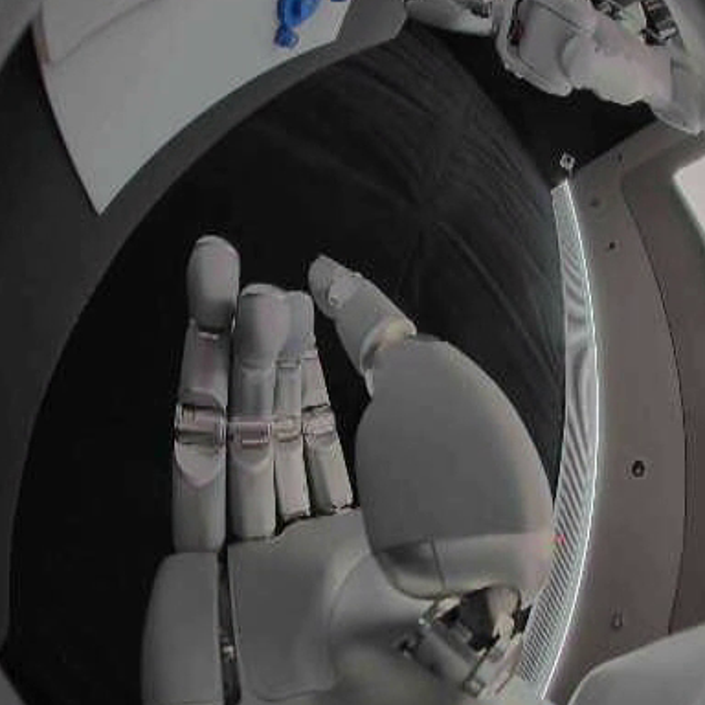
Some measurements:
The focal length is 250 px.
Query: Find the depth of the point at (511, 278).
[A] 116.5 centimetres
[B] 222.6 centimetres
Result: [A] 116.5 centimetres
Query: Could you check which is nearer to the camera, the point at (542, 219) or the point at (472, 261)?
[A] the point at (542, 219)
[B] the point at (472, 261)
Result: [B] the point at (472, 261)
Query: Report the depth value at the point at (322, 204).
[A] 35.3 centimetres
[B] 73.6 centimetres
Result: [B] 73.6 centimetres
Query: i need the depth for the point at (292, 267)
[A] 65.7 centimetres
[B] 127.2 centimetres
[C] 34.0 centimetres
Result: [A] 65.7 centimetres
